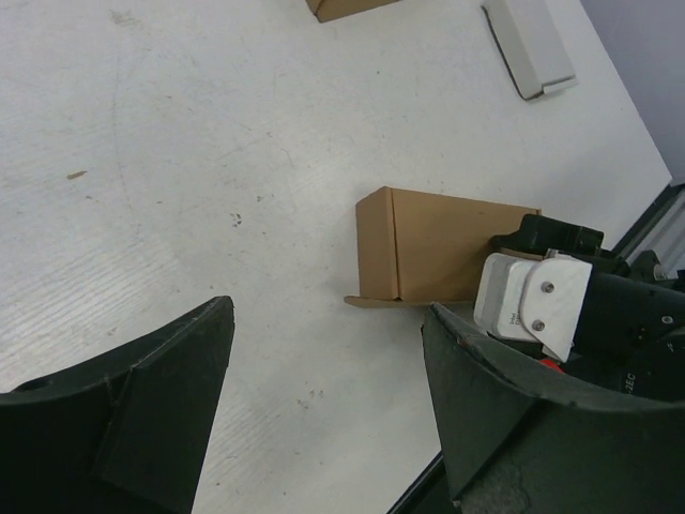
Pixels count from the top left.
* **estimated depth of the point at (x=630, y=193):** 58.4 cm
* **estimated depth of the point at (x=348, y=170):** 38.3 cm
* **estimated depth of the point at (x=421, y=477):** 36.1 cm
* **estimated depth of the point at (x=638, y=206):** 58.7 cm
* **estimated depth of the point at (x=121, y=248):** 28.9 cm
* **estimated depth of the point at (x=130, y=358):** 9.1 cm
* **the point at (x=415, y=129) z distance from camera:** 42.7 cm
